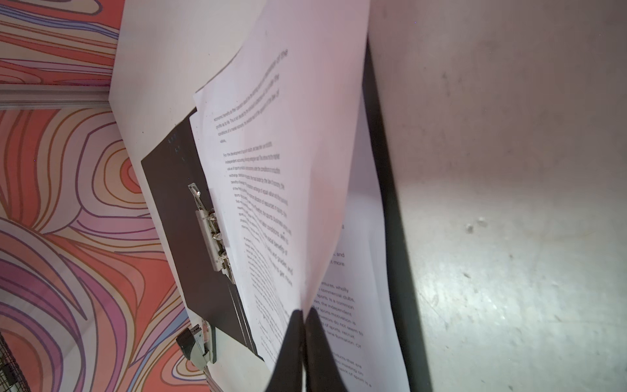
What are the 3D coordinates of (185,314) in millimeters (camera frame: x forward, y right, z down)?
(625, -329, 318)

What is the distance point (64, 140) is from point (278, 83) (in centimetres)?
62.8

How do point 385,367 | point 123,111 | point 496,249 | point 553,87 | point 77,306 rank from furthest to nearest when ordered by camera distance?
point 77,306
point 123,111
point 385,367
point 496,249
point 553,87

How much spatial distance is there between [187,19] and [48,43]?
1.235ft

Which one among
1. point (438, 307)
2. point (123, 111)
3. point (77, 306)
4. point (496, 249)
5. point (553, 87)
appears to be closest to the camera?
point (553, 87)

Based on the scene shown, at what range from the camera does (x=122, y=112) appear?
1.470 feet

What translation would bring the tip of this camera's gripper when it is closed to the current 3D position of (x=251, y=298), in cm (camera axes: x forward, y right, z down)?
(16.9, -5.8, 6.5)

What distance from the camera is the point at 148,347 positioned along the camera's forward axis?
1.847ft

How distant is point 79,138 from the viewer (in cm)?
51.0

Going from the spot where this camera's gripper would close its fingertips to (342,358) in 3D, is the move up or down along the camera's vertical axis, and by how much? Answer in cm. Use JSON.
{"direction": "down", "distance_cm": 7.5}

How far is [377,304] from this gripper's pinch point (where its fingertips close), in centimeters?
7.0

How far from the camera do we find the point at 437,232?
10.7 centimetres

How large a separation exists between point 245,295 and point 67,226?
497 mm

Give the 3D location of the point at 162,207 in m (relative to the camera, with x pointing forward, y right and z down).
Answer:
(0.425, -0.268, 0.021)

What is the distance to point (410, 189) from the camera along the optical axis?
0.361ft

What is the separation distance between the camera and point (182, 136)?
27.6 centimetres

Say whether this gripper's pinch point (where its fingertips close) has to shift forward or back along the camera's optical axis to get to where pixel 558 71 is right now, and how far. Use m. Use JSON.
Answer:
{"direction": "back", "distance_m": 0.024}

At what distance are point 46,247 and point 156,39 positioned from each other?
504 mm

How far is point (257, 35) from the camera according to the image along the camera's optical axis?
145 mm

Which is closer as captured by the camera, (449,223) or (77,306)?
(449,223)

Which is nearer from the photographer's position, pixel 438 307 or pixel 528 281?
pixel 528 281

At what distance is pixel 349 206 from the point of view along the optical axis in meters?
0.135

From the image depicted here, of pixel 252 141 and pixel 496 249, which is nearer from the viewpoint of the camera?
pixel 496 249

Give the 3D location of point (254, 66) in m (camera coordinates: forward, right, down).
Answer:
(0.153, -0.032, -0.084)

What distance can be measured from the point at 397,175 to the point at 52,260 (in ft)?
2.268

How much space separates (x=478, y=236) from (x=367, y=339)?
10.2 centimetres

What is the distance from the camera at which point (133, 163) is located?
498mm
